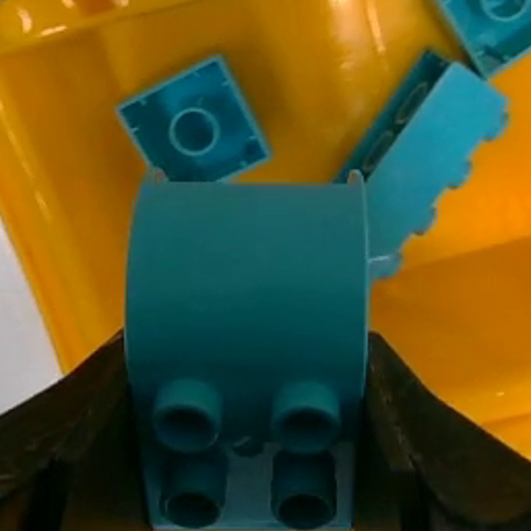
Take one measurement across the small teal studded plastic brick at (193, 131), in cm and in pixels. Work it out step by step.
True span ≈ 3.2 cm
Edge pixels: (145, 157), (246, 104)
Span in the image = √((246 − 145)² + (157 − 104)²) = 114 px
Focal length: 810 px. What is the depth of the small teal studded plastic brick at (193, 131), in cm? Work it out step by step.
Distance from the camera = focal length × true span ÷ span in the image = 810 × 3.2 ÷ 114 = 22.7 cm
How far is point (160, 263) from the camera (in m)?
0.115
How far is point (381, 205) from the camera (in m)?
0.217
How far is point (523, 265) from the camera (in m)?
0.240
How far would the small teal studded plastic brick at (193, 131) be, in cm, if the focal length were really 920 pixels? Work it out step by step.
Distance from the camera = focal length × true span ÷ span in the image = 920 × 3.2 ÷ 114 = 25.8 cm
